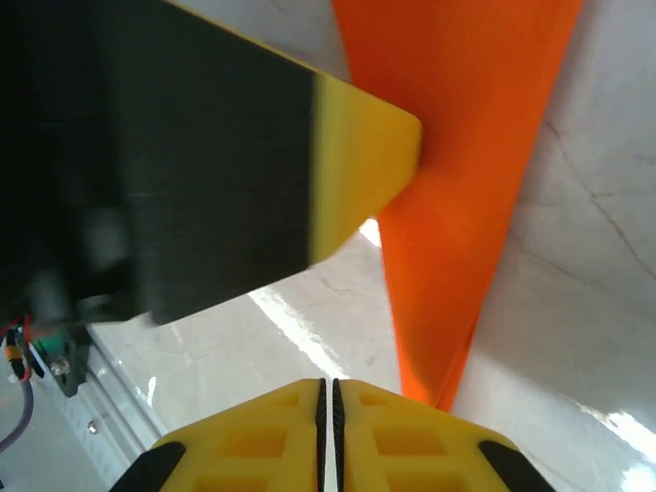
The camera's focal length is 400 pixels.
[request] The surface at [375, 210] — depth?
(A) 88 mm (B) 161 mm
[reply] A
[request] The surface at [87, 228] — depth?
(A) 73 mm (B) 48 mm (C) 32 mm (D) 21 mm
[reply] A
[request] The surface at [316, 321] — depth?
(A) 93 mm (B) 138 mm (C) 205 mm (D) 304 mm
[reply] B
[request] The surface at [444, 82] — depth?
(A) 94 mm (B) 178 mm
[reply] A
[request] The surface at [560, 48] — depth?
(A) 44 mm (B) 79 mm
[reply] B
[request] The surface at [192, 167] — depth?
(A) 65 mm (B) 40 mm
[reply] A
